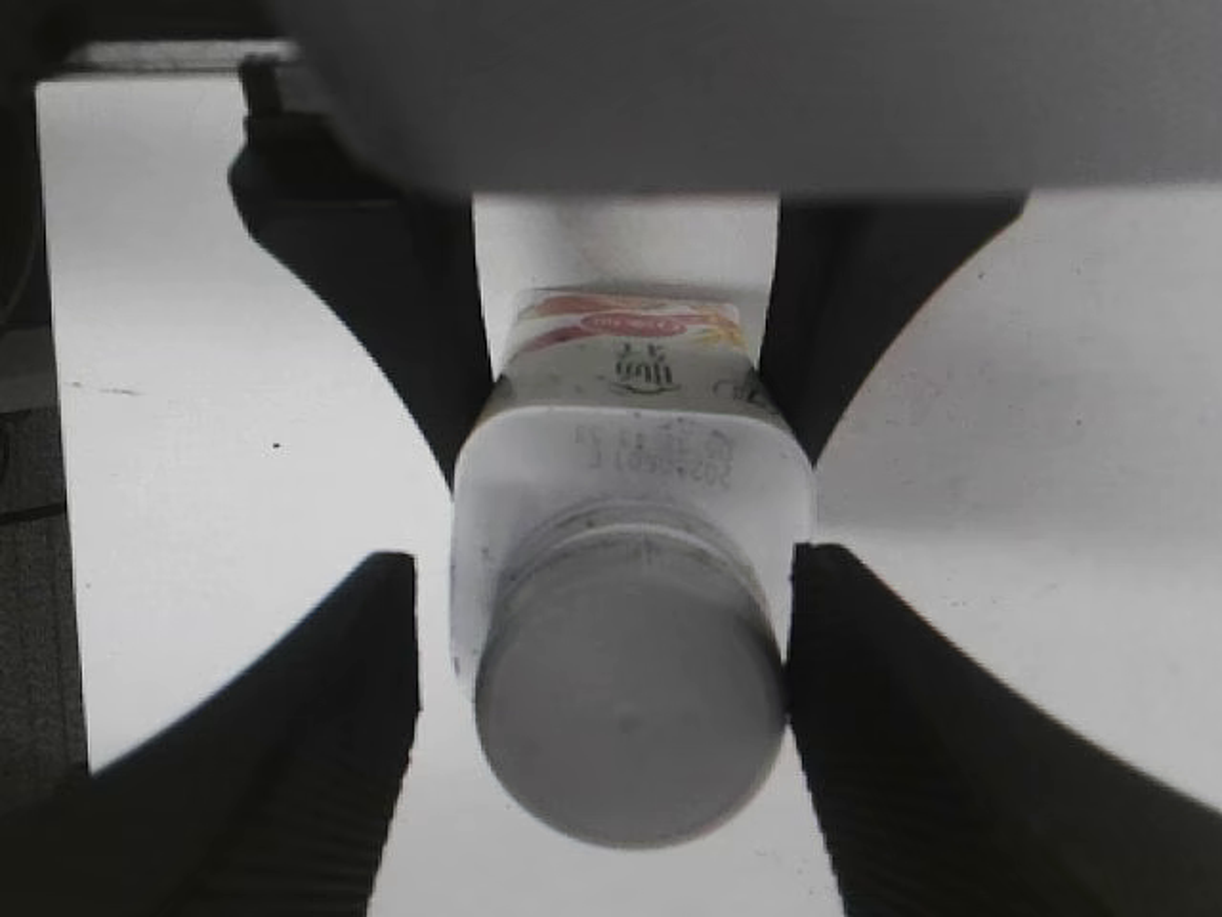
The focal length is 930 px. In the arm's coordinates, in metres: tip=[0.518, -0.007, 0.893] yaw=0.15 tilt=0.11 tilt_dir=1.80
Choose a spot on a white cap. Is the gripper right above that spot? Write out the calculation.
White cap: pixel (631, 707)
Going straight down, the gripper lands at: (606, 620)
Gap right in the picture ≈ 0.003 m
Gap up in the picture ≈ -0.008 m
Picture right, in the arm's axes = (cos(yaw), sin(yaw)) = (cos(0.15), sin(0.15)) = (0.989, 0.149)
Picture up, in the arm's axes = (-sin(yaw), cos(yaw)) = (-0.149, 0.989)
Move = gap right * picture right + gap up * picture up = 0.003 * (0.989, 0.149) + (-0.008) * (-0.149, 0.989) = (0.004, -0.007) m
New position = tip + move = (0.518, -0.007) + (0.004, -0.007) = (0.522, -0.014) m
Length of the move = sqrt(0.004^2 + (-0.007)^2) = 0.008 m
Lined up (within 0.02 m)? 0.008 < 0.02, so yes
